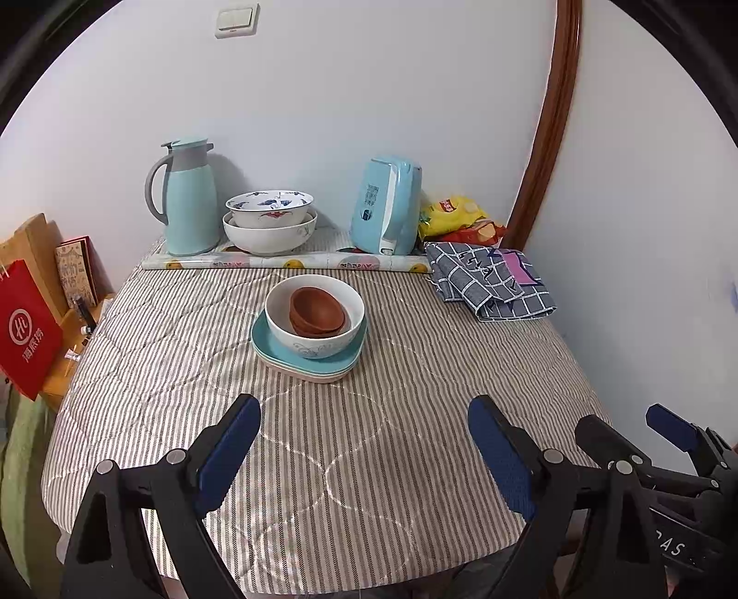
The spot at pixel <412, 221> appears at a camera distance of 56 centimeters.
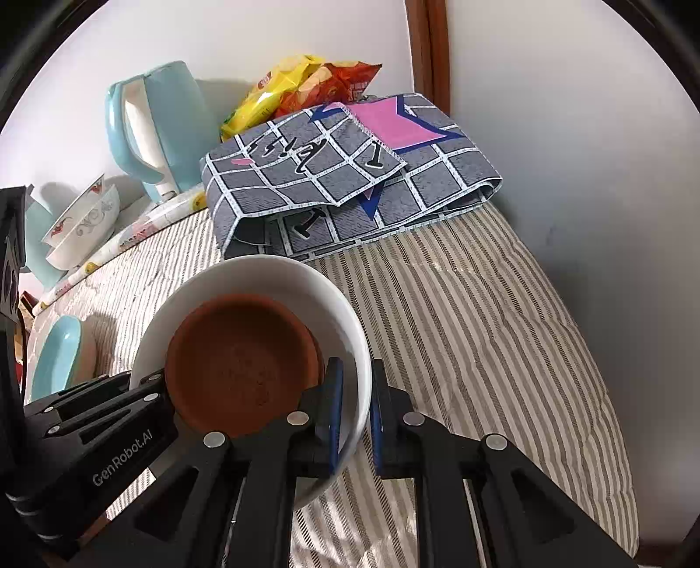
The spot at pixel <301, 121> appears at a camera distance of 23 centimeters.
